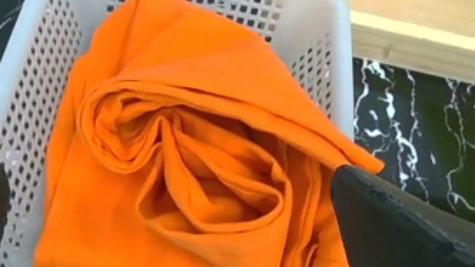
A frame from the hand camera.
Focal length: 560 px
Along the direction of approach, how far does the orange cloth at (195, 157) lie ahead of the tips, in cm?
About 14.1cm, forward only.
